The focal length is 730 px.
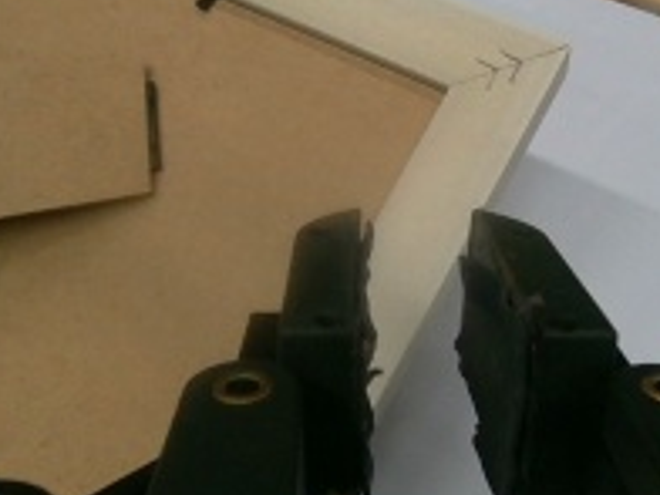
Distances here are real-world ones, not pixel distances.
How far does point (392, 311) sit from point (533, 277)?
92 millimetres

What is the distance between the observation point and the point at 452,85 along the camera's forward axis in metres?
0.188

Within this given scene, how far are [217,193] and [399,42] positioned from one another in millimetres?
63

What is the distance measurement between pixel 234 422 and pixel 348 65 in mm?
148

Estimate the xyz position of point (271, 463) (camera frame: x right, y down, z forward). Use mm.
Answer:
(-5, 18, 61)

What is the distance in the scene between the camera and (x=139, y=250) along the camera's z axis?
0.200 m

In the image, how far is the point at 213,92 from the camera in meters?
0.205

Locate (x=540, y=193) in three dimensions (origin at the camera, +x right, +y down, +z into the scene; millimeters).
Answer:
(78, -20, 270)

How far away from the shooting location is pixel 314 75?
0.654 feet

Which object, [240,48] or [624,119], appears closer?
[240,48]

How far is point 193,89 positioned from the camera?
0.675 ft

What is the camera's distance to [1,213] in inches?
7.54

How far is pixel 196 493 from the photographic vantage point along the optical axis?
58 mm

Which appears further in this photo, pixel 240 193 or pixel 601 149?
pixel 601 149

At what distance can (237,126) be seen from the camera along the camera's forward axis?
201 mm

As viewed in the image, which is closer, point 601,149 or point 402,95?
point 402,95

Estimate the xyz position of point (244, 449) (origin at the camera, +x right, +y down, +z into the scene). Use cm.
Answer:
(-0.7, 1.7, 6.3)

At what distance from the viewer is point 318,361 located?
76 mm

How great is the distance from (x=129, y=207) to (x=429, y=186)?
8.2cm

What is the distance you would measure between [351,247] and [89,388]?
0.125 m

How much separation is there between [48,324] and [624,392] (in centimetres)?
16.9
